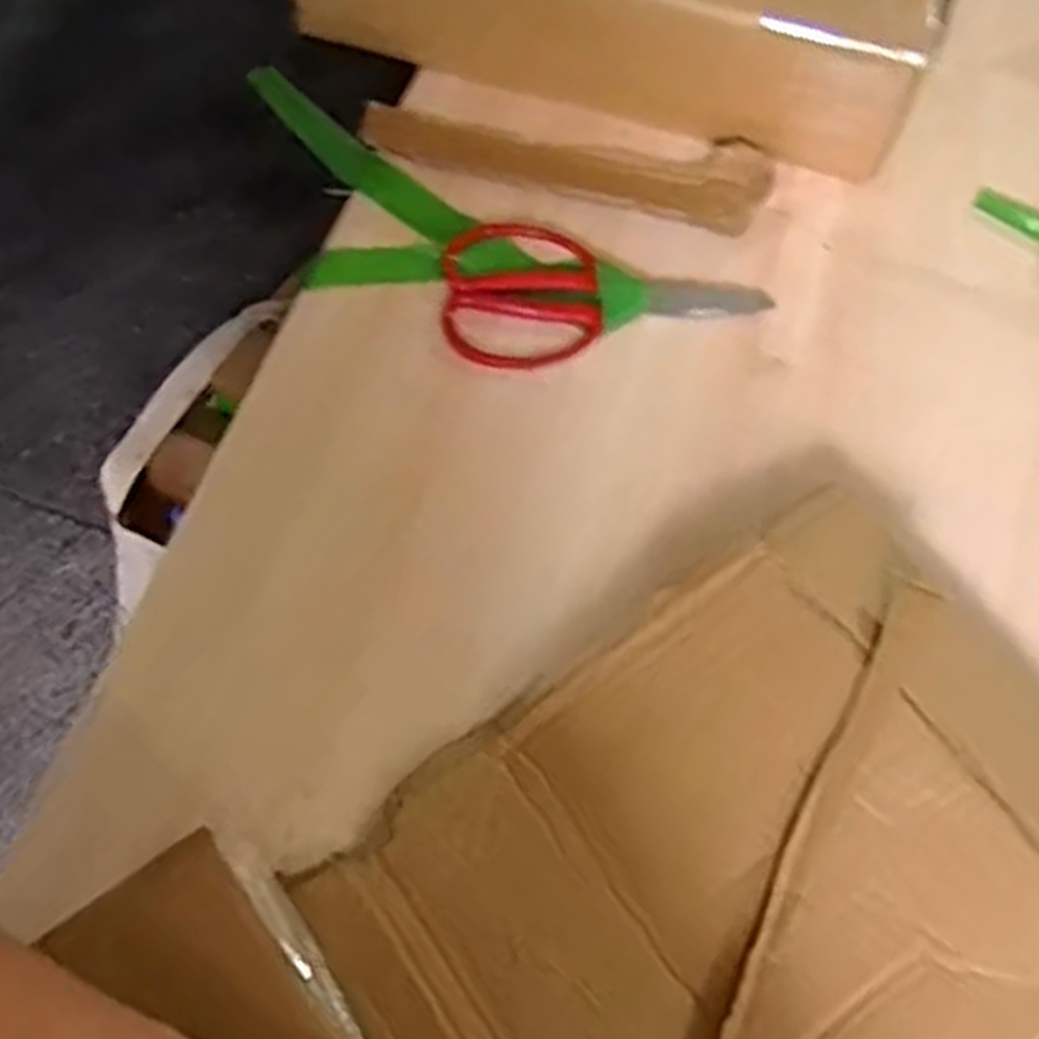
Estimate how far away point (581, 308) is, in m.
0.700
